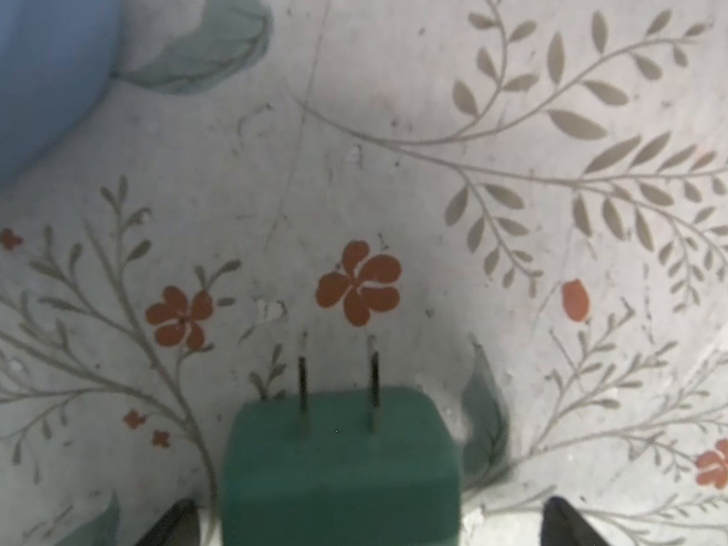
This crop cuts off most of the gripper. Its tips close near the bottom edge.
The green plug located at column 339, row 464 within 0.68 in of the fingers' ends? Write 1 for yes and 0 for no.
0
